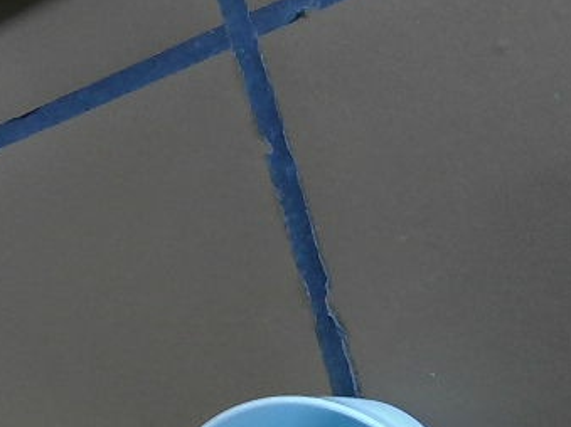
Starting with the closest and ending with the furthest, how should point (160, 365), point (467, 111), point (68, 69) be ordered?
point (467, 111)
point (160, 365)
point (68, 69)

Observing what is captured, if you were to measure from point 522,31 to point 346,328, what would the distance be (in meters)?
0.111

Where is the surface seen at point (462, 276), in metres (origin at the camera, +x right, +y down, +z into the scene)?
(0.056, 0.020, 0.257)

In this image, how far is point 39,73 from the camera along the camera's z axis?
1.013ft

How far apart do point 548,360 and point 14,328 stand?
0.642 ft

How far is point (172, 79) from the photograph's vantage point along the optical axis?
0.292 meters

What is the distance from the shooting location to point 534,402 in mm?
247

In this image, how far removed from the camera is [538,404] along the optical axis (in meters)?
0.246

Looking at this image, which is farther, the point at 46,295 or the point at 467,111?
the point at 46,295

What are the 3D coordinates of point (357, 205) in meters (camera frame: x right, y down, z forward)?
(0.024, -0.002, 0.268)

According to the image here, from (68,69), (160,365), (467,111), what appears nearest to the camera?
(467,111)

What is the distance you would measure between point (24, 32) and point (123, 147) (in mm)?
68

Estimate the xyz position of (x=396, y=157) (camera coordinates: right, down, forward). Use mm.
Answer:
(37, -19, 266)

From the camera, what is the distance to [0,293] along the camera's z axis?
304 millimetres

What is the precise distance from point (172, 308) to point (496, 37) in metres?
0.143

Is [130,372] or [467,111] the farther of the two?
[130,372]

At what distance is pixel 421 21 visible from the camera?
0.269 metres

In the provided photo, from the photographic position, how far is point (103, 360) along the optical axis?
288mm

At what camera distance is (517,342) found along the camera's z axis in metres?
0.250

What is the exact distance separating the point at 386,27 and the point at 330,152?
0.046m

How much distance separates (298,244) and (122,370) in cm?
8.3

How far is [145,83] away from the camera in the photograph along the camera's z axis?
0.295m
